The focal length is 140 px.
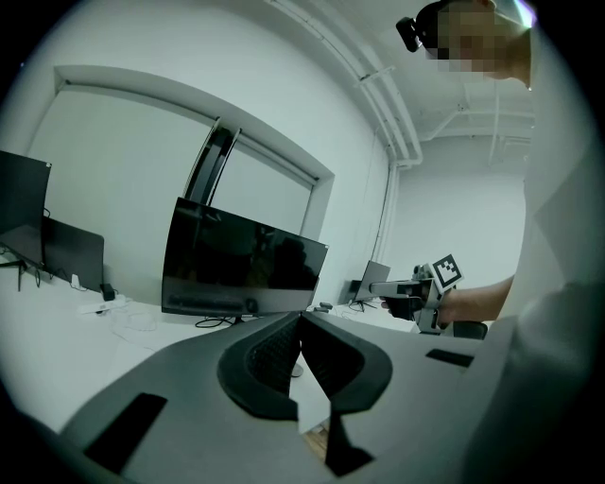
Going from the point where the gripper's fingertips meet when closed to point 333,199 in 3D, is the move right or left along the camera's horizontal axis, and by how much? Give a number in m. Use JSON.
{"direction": "right", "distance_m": 0.246}

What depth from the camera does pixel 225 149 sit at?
2.380 ft

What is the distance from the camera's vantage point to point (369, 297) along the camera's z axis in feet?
4.091

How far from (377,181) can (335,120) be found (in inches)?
35.10

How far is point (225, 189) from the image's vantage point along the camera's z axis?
29.39 inches

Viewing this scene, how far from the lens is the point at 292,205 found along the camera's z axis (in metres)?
1.051

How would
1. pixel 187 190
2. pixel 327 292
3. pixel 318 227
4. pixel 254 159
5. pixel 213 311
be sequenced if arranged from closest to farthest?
pixel 213 311, pixel 187 190, pixel 254 159, pixel 318 227, pixel 327 292

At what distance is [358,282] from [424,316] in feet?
3.553

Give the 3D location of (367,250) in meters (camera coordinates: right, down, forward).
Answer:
(0.780, 0.094, 1.550)

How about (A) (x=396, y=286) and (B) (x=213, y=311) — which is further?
(B) (x=213, y=311)

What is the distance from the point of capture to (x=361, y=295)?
3.736 ft

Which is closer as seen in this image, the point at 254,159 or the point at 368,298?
the point at 254,159

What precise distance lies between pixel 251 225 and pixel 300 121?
802 mm

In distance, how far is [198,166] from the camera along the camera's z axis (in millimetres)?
654

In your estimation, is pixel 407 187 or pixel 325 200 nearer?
pixel 325 200

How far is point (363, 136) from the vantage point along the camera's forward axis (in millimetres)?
1221

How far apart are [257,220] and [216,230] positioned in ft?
1.745

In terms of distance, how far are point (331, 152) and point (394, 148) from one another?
4.275 ft

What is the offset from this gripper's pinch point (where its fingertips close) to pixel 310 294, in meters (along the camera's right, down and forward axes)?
(0.046, 0.197, 0.558)

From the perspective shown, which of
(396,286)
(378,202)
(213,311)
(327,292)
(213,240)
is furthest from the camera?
(378,202)

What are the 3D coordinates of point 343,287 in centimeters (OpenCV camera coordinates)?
(43.6, 44.5, 134.0)

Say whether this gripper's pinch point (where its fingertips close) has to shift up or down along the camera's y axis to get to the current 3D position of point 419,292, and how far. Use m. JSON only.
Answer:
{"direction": "down", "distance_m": 0.044}

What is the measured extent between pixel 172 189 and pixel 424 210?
2.490 metres

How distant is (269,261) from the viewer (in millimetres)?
501

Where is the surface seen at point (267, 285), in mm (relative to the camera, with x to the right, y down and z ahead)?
(-118, 159, 519)

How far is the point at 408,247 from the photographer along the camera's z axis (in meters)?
1.615

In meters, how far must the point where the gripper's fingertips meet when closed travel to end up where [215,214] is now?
0.379
